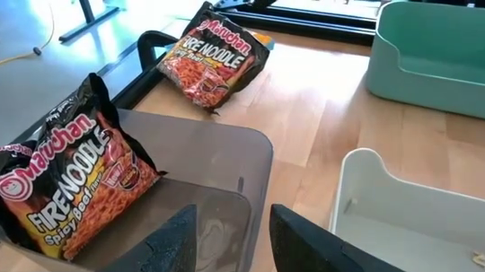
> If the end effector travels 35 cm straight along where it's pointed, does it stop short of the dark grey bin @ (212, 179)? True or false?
False.
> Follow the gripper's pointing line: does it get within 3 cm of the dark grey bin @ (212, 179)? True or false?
False.
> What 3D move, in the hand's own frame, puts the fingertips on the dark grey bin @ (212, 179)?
Left: 0.4 cm, down: 6.1 cm and forward: 17.9 cm.
